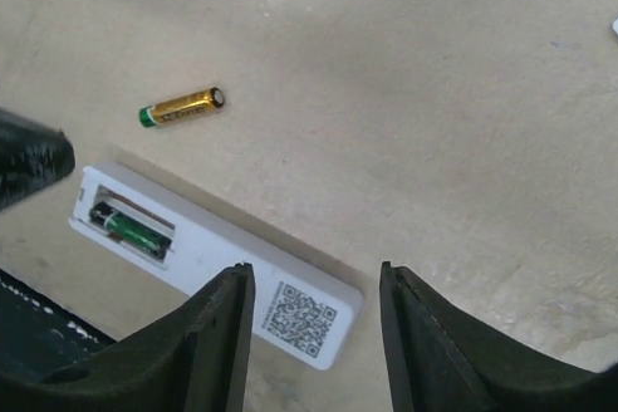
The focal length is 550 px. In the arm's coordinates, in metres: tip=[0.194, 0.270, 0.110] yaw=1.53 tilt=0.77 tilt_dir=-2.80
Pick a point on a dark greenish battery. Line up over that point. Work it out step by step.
Dark greenish battery: pixel (135, 234)
Spot straight below the gripper: (394, 206)
Offset right in the image ≈ -0.121 m
Offset up in the image ≈ -0.017 m
Image right, in the arm's axes = (cos(yaw), sin(yaw)) = (cos(1.53), sin(1.53)) = (0.041, 0.999)
Image up, in the arm's axes = (-sin(yaw), cos(yaw)) = (-0.999, 0.041)
Move = offset right · image right + offset up · image up = -0.121 · (0.041, 0.999) + (-0.017) · (-0.999, 0.041) = (0.012, -0.122) m
New position = tip + move = (0.194, 0.270) + (0.012, -0.122) = (0.206, 0.148) m
Length of the move = √(0.012² + (-0.122)²) = 0.123 m
Lined up before moving (within 0.02 m)? 0.123 ≥ 0.02, so no
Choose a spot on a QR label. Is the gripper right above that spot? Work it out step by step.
QR label: pixel (300, 318)
Spot straight below the gripper: (394, 206)
Offset right in the image ≈ -0.036 m
Offset up in the image ≈ -0.048 m
Image right, in the arm's axes = (cos(yaw), sin(yaw)) = (cos(1.53), sin(1.53)) = (0.041, 0.999)
Image up, in the arm's axes = (-sin(yaw), cos(yaw)) = (-0.999, 0.041)
Move = offset right · image right + offset up · image up = -0.036 · (0.041, 0.999) + (-0.048) · (-0.999, 0.041) = (0.046, -0.038) m
New position = tip + move = (0.194, 0.270) + (0.046, -0.038) = (0.240, 0.232) m
Length of the move = √(0.046² + (-0.038)²) = 0.060 m
Lined up (within 0.02 m)? 0.060 ≥ 0.02, so no
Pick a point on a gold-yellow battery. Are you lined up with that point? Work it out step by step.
Gold-yellow battery: pixel (205, 102)
Spot straight below the gripper: (394, 206)
Offset right in the image ≈ -0.087 m
Offset up in the image ≈ 0.045 m
Image right, in the arm's axes = (cos(yaw), sin(yaw)) = (cos(1.53), sin(1.53)) = (0.041, 0.999)
Image up, in the arm's axes = (-sin(yaw), cos(yaw)) = (-0.999, 0.041)
Move = offset right · image right + offset up · image up = -0.087 · (0.041, 0.999) + 0.045 · (-0.999, 0.041) = (-0.049, -0.085) m
New position = tip + move = (0.194, 0.270) + (-0.049, -0.085) = (0.145, 0.185) m
Length of the move = √((-0.049)² + (-0.085)²) = 0.098 m
Lined up (within 0.02 m)? 0.098 ≥ 0.02, so no
